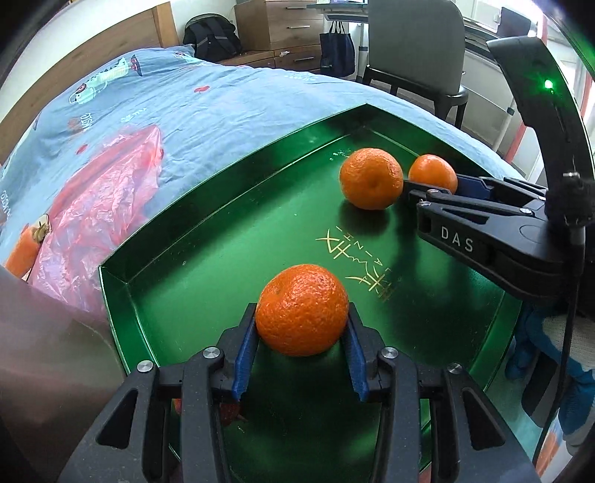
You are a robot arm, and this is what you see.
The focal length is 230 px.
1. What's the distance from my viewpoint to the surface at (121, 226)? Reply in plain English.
The depth of the surface at (121, 226) is 5.7 inches.
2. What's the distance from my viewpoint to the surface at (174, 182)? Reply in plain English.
The depth of the surface at (174, 182) is 7.6 inches.
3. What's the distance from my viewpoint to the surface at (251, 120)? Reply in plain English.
The depth of the surface at (251, 120) is 9.8 inches.
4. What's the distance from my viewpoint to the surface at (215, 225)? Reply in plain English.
The depth of the surface at (215, 225) is 6.6 inches.
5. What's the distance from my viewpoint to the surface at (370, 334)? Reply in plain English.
The depth of the surface at (370, 334) is 3.3 inches.
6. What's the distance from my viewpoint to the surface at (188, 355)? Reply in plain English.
The depth of the surface at (188, 355) is 4.7 inches.
